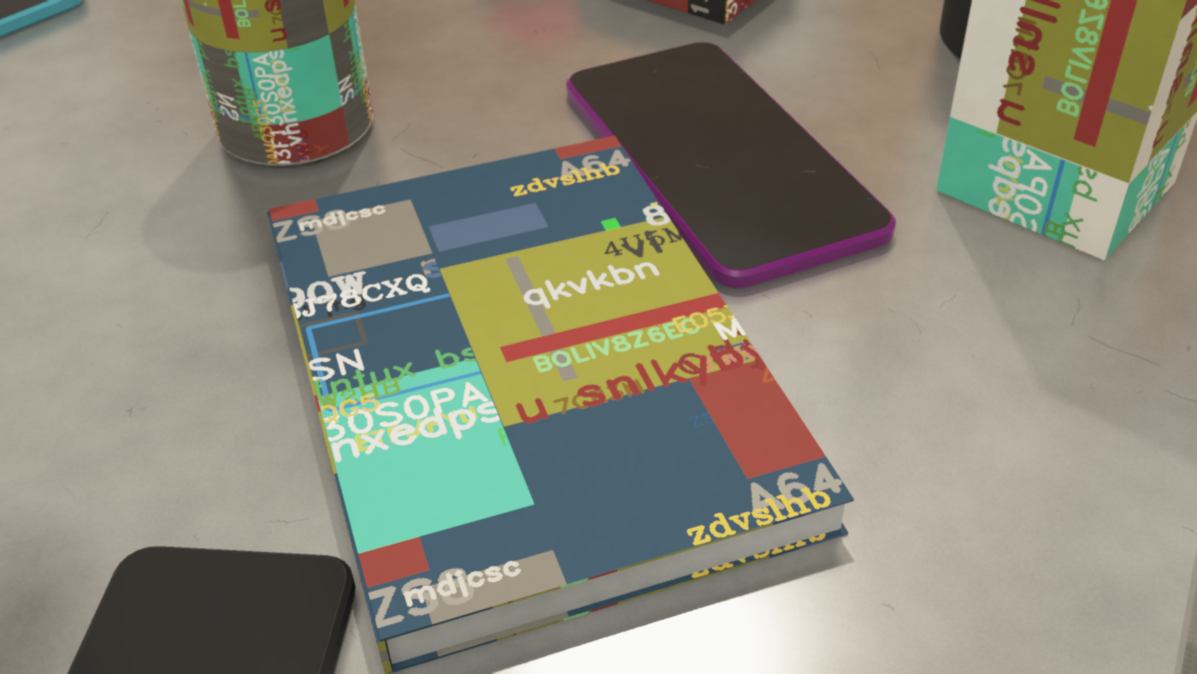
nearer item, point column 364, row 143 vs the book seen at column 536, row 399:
The book seen at column 536, row 399.
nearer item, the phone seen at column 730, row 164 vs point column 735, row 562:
Point column 735, row 562.
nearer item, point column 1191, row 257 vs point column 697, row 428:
Point column 697, row 428.
